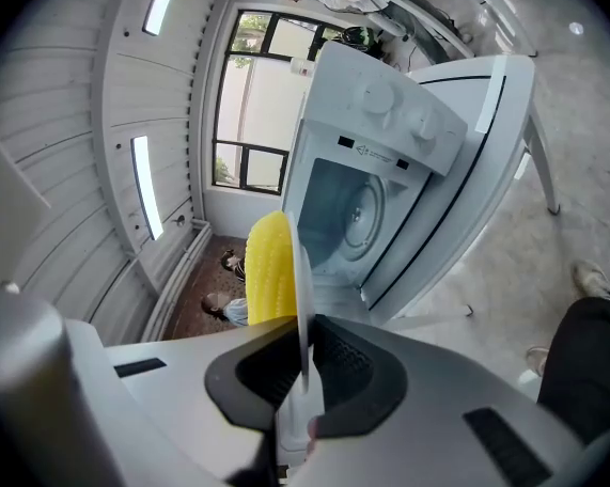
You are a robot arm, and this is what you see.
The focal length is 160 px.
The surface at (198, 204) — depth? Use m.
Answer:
approximately 3.027m
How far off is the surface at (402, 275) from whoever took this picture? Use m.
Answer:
approximately 0.310m
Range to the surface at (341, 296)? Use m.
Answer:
approximately 0.392m
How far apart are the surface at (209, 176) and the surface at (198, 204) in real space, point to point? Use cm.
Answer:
approximately 63.1cm
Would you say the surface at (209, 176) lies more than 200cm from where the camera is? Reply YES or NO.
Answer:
YES
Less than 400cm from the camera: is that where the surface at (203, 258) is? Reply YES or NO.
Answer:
YES
